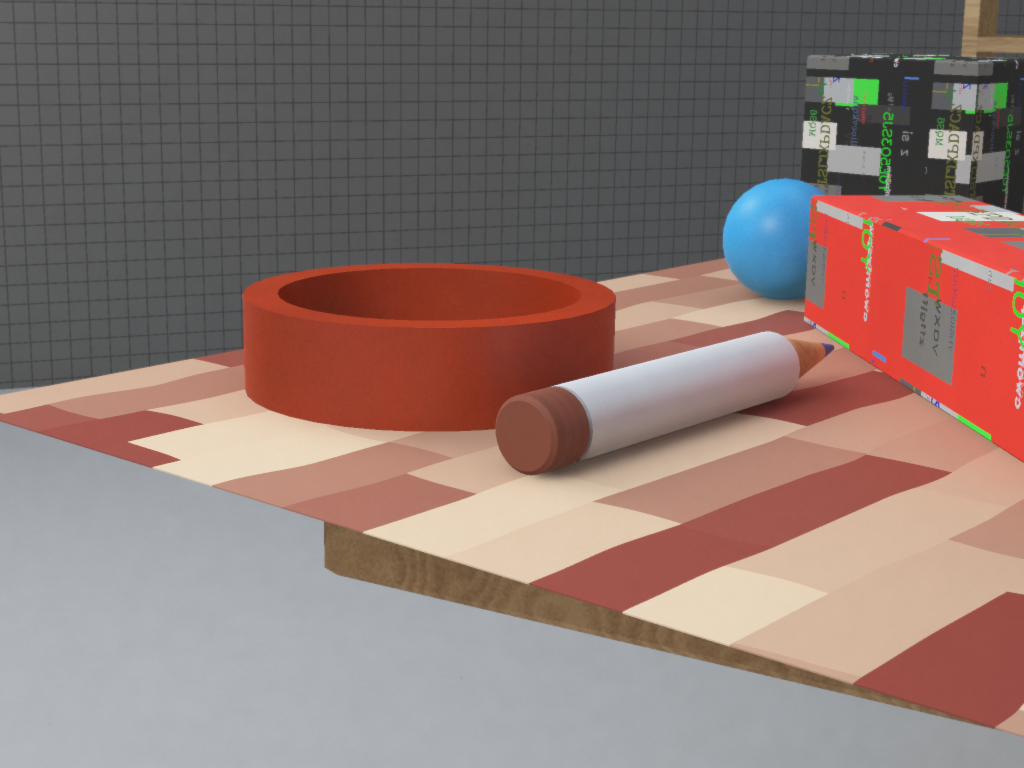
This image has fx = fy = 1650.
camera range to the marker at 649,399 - 35.8 centimeters.
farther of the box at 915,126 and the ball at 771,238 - The box.
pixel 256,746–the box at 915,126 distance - 115.0 centimeters.
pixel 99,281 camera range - 306.6 centimeters.
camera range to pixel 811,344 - 41.8 centimeters.
